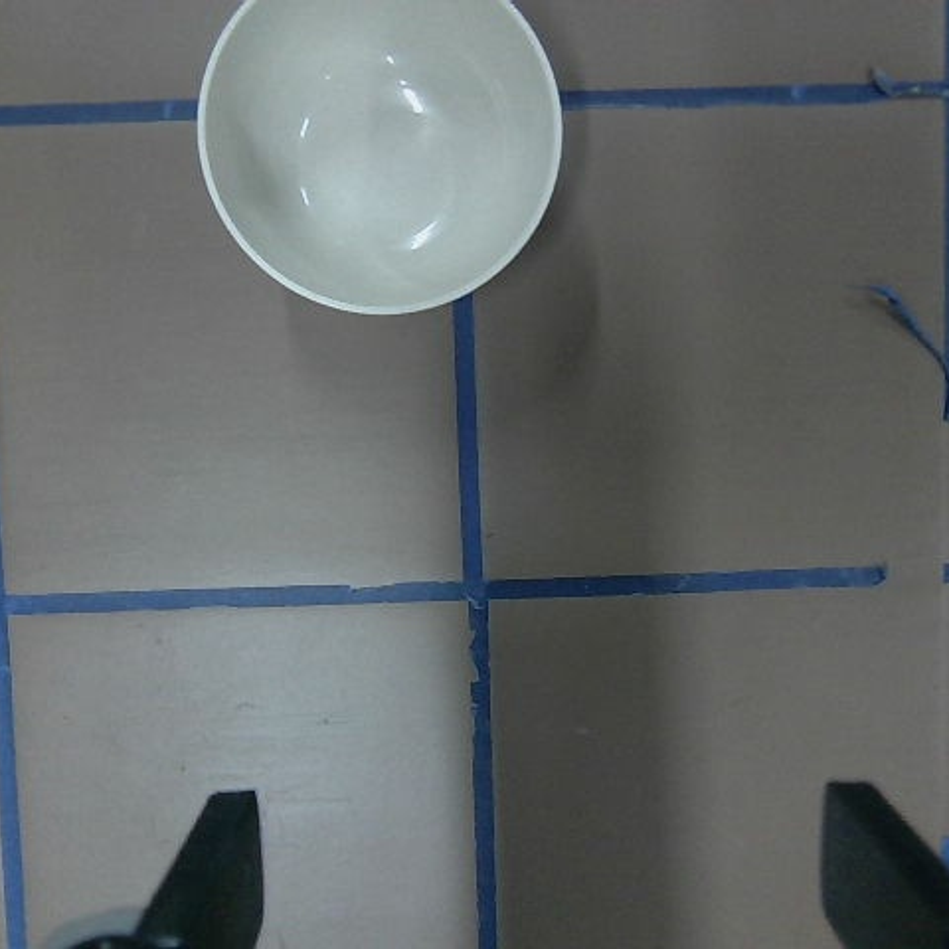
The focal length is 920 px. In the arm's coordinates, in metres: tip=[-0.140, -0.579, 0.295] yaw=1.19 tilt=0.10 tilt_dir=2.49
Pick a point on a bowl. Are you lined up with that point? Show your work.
Bowl: pixel (382, 133)
Spot straight below the gripper: (478, 583)
Error right in the image ~ -0.041 m
Error up in the image ~ 0.218 m
Image right, in the arm's axes = (cos(yaw), sin(yaw)) = (cos(1.19), sin(1.19)) = (0.372, 0.928)
Image up, in the arm's axes = (-sin(yaw), cos(yaw)) = (-0.928, 0.372)
Move = error right * image right + error up * image up = -0.041 * (0.372, 0.928) + 0.218 * (-0.928, 0.372) = (-0.218, 0.043) m
New position = tip + move = (-0.140, -0.579) + (-0.218, 0.043) = (-0.358, -0.536) m
Length of the move = sqrt((-0.218)**2 + 0.043**2) = 0.222 m
Lined up (within 0.02 m)? 0.222 >= 0.02, so no
